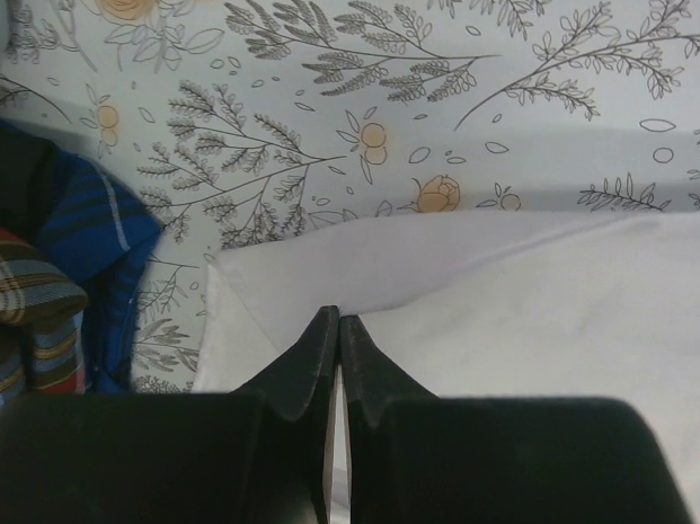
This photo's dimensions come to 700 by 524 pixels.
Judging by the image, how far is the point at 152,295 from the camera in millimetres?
249

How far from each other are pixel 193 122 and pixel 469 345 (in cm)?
16.7

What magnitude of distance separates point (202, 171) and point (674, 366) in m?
0.227

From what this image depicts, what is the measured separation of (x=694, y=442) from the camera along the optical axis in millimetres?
187

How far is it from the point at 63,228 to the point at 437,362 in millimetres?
188

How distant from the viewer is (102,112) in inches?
8.72

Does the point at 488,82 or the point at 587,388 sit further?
the point at 587,388

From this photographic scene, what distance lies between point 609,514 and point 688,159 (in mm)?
178

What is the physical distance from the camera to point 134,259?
0.227 meters

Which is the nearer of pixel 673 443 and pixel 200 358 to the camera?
pixel 673 443

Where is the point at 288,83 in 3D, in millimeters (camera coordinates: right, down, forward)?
(-27, -77, 192)

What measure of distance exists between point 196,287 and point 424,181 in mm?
135

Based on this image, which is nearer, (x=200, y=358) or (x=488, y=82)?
(x=488, y=82)

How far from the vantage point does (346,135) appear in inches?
7.56

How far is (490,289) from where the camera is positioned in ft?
0.638

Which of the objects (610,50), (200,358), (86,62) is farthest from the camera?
(200,358)

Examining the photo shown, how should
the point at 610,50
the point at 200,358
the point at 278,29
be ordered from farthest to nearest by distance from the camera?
1. the point at 200,358
2. the point at 278,29
3. the point at 610,50

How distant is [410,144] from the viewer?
0.186 metres

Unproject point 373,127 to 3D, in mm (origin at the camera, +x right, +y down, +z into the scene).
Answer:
(10, -57, 188)

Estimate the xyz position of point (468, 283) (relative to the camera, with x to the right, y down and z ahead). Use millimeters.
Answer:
(52, 10, 197)

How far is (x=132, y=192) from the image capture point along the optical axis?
0.231 meters

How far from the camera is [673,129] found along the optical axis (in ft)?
0.524

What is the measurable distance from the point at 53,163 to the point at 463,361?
0.212 m
